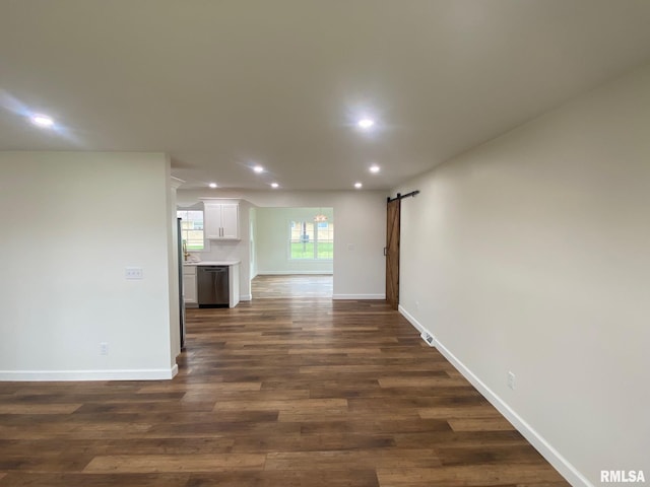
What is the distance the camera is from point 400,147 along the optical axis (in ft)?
9.94

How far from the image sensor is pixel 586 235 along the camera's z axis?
1.79 m

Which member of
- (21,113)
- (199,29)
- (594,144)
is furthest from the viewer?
(21,113)

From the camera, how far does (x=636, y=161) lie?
1.52 meters

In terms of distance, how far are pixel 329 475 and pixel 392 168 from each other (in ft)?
11.7

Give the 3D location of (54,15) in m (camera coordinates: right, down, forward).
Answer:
(-1.05, -0.89, 1.12)

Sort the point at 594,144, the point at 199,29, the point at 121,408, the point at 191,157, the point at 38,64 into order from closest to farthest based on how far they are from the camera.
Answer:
the point at 199,29 < the point at 38,64 < the point at 594,144 < the point at 121,408 < the point at 191,157

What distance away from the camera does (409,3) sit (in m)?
1.07

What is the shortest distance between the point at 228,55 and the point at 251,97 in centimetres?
45

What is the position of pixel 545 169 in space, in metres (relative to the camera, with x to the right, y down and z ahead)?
(1.61, -0.54, 2.11)

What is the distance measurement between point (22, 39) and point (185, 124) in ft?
3.51

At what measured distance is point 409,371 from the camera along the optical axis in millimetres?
3363

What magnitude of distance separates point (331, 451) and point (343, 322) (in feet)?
10.0

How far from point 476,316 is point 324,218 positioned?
7.22m

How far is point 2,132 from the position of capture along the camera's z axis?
2459 mm

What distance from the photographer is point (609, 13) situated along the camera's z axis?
1111 mm

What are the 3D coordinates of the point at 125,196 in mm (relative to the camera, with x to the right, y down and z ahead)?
(-2161, -511, 3133)

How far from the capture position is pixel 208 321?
527 centimetres

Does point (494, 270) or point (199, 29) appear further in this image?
point (494, 270)

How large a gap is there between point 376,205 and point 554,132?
4.67 m

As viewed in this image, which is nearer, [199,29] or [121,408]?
[199,29]

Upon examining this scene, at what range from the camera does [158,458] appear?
2104 millimetres

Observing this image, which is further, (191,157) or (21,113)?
(191,157)
